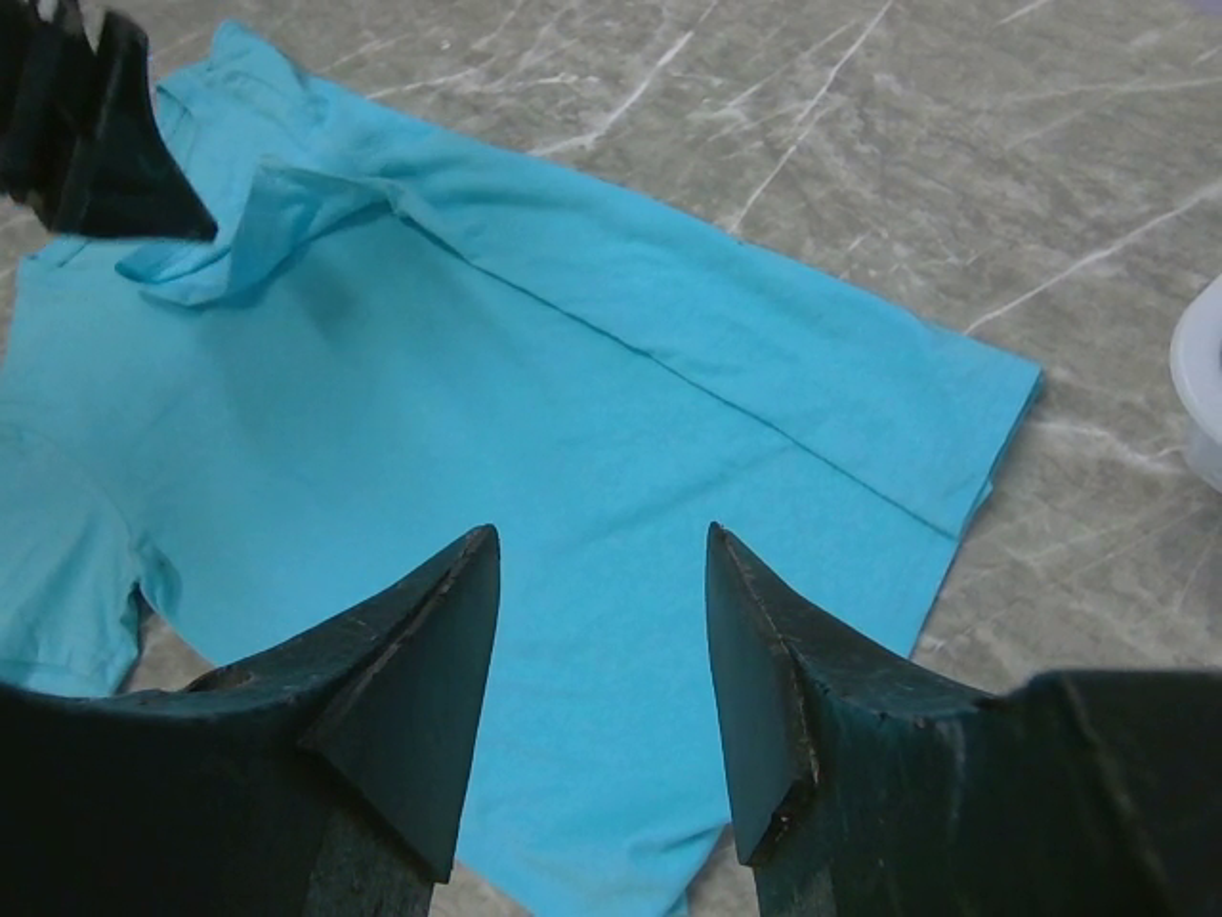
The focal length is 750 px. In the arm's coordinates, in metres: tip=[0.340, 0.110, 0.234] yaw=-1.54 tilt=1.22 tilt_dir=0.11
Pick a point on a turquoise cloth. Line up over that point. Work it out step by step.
Turquoise cloth: pixel (434, 333)
Where the gripper would land: (722, 644)
Offset right in the image ≈ -0.162 m
Offset up in the image ≈ 0.180 m
Image right, in the arm's axes = (cos(yaw), sin(yaw)) = (cos(-1.54), sin(-1.54)) = (0.031, -1.000)
Image up, in the arm's axes = (-sin(yaw), cos(yaw)) = (1.000, 0.031)
Move = offset right · image right + offset up · image up = -0.162 · (0.031, -1.000) + 0.180 · (1.000, 0.031) = (0.175, 0.168) m
Target = tip + move = (0.340, 0.110) + (0.175, 0.168) = (0.515, 0.278) m
Distance to move = √(0.175² + 0.168²) = 0.243 m
Lined up already (within 0.02 m)? 0.243 ≥ 0.02, so no
